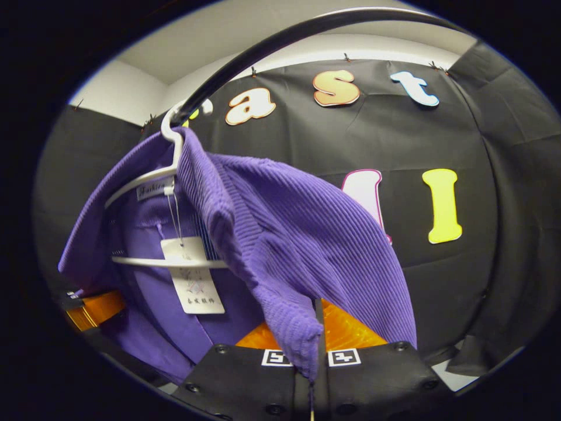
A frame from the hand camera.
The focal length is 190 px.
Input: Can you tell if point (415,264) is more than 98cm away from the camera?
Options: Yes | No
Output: No
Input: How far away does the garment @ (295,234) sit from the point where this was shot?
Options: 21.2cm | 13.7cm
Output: 13.7cm
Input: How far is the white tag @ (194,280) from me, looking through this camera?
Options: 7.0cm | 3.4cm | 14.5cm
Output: 14.5cm
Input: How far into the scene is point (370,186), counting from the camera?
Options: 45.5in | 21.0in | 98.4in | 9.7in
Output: 21.0in
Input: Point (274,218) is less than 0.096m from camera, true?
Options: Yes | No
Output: No
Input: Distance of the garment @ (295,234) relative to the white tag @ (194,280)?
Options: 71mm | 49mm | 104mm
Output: 104mm
